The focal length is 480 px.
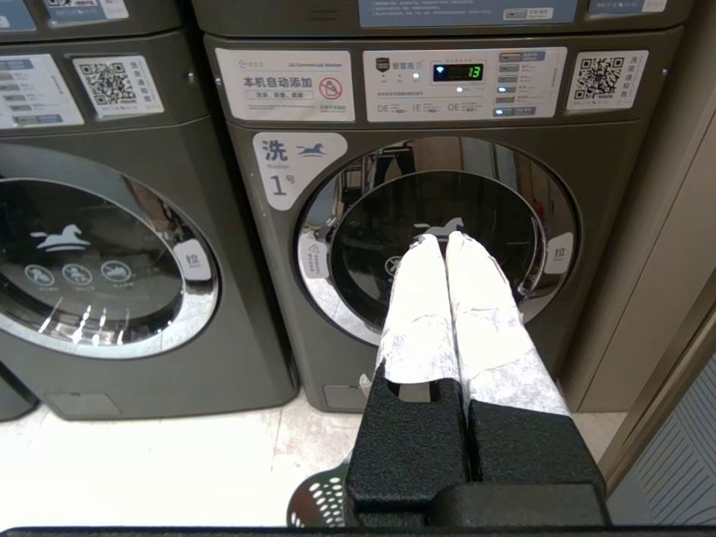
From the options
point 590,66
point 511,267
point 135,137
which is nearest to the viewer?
point 590,66

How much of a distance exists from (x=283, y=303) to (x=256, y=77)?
0.50 m

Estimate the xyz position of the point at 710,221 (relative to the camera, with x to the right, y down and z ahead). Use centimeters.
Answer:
(63.4, -8.5, 81.9)

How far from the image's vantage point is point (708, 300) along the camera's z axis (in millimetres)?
472

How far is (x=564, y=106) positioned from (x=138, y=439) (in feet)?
4.33

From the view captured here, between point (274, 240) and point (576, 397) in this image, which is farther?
point (576, 397)

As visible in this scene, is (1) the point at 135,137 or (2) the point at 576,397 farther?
(2) the point at 576,397

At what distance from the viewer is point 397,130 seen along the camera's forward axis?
29.34 inches

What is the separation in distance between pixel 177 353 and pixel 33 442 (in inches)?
22.08

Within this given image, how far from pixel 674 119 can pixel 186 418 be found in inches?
53.30

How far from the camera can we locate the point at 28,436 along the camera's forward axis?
1.41 m

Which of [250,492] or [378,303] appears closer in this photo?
[378,303]

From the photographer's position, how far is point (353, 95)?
708mm

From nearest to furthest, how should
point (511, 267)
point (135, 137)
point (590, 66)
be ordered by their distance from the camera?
point (590, 66) < point (135, 137) < point (511, 267)

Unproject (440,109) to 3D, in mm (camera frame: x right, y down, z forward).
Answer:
(122, -234, 713)

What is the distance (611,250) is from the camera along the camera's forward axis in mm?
971

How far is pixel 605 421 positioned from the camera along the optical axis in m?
1.27

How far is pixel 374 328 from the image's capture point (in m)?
1.06

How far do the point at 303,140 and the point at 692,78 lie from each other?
599 mm

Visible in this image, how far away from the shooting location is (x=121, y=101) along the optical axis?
0.77 meters

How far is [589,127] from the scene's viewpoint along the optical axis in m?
0.73

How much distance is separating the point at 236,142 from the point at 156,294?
435 millimetres

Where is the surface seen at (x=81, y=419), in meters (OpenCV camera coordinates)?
(-0.752, 0.414, 1.406)
